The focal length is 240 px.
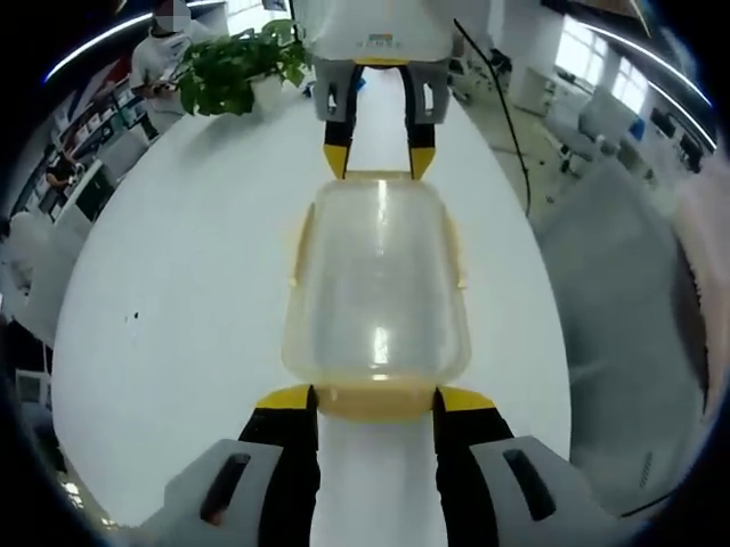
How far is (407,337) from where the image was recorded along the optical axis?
17.9cm

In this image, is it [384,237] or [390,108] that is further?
[390,108]

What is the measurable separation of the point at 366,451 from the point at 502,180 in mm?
426

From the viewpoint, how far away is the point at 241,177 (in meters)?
0.36

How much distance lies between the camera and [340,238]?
0.21 meters

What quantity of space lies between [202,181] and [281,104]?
1.209ft

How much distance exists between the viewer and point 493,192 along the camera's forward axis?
330mm

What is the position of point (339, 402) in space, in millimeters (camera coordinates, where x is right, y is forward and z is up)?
(-16, 107, -64)

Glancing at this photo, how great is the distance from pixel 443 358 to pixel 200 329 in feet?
0.86

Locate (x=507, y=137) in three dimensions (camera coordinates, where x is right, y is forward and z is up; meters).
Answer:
(1.340, 1.853, 1.357)

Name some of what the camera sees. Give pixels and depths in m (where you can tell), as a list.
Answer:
- potted plant (234, 68)
- clear plastic container (376, 279)
- white table (171, 296): 0.248 m

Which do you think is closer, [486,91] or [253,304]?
[253,304]

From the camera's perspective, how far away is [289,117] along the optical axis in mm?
482

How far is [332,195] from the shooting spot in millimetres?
218

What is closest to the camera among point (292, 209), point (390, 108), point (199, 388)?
point (199, 388)

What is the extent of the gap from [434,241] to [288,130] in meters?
0.44

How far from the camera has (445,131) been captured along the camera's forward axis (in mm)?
425

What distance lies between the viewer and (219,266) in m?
0.27
